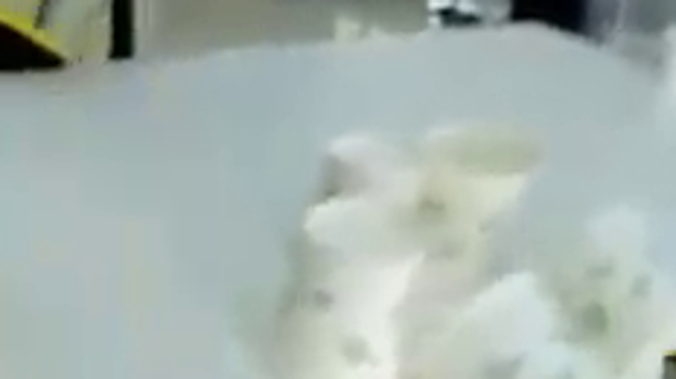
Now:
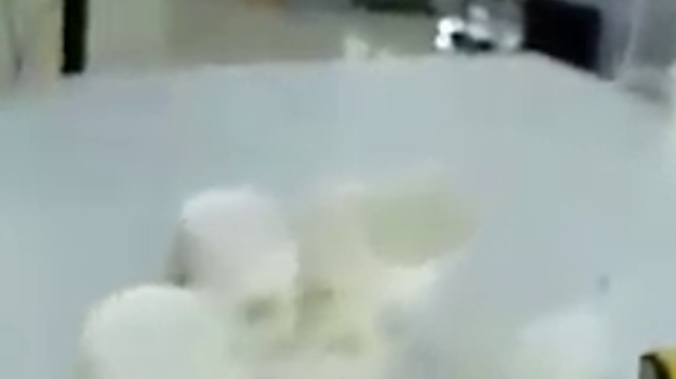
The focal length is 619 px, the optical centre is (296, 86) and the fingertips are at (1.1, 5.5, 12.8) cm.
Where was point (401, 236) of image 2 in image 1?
[489, 160]
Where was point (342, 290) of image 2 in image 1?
[448, 202]
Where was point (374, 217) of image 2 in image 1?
[462, 145]
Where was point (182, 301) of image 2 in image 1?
[362, 206]
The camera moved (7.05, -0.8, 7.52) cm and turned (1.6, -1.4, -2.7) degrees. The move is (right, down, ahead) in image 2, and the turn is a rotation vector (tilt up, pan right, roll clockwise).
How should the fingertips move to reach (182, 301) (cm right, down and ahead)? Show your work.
Match in image 1: (362, 206)
Lens distortion: small
With the camera's turn undone = (362, 206) rotated by (-1.6, 1.4, 2.7) degrees = (372, 228)
Disparity in x = 372 - 182 = 190 px
Pixels from centre = 372 - 296 = 76 px
Depth = (focal length * move right - pixels from centre * move ahead) / disparity = (619 * 7.05 - 76 * 7.52) / 190 = (4363.95 - 571.52) / 190 = 3792.43 / 190 = 20.0 cm
Right of the camera ≈ -3.9 cm
Down from the camera ≈ 7.3 cm
Offset = (right, down, depth) - fingertips = (-3.9, 7.3, 20.0) - (1.1, 5.5, 12.8) = (-5.0, 1.8, 7.2) cm
Between the fingers? no
